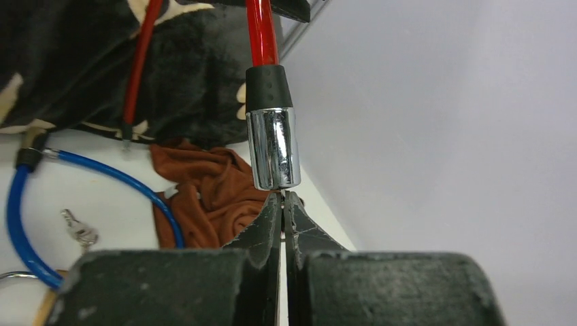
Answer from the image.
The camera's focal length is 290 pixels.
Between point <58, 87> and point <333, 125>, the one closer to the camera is point <58, 87>.
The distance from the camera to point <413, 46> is 64.1 centimetres.
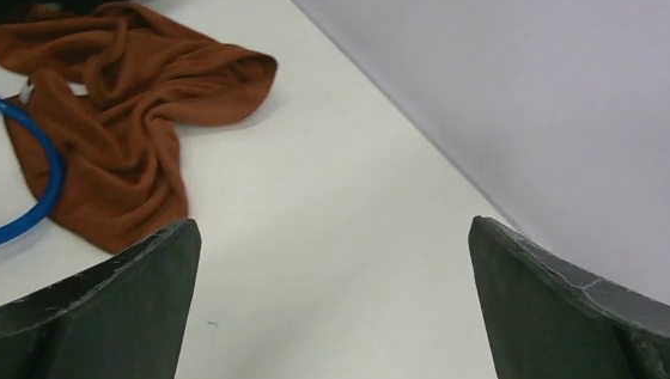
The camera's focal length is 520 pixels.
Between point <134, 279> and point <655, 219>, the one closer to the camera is point <134, 279>.
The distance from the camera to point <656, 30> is 51.2 centimetres.
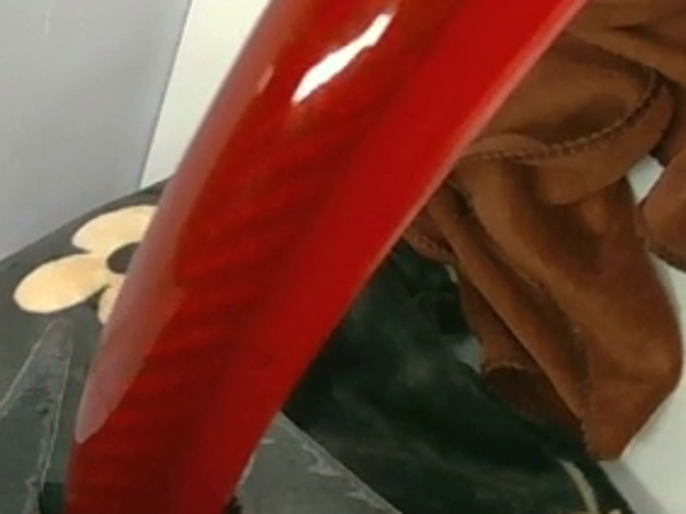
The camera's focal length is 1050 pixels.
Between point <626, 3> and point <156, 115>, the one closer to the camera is point <626, 3>.
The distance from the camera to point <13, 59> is 67.8 centimetres.
